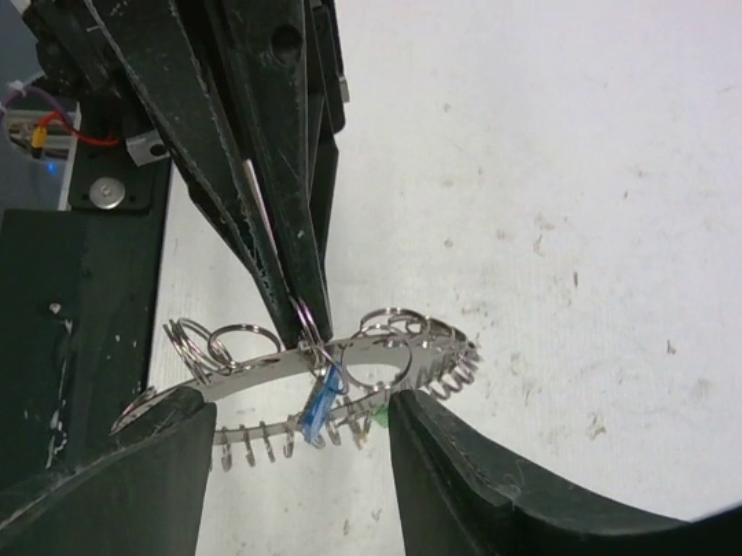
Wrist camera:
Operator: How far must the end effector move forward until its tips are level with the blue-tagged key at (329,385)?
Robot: 2.0 centimeters.
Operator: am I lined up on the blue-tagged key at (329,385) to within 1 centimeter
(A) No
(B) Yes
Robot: (A)
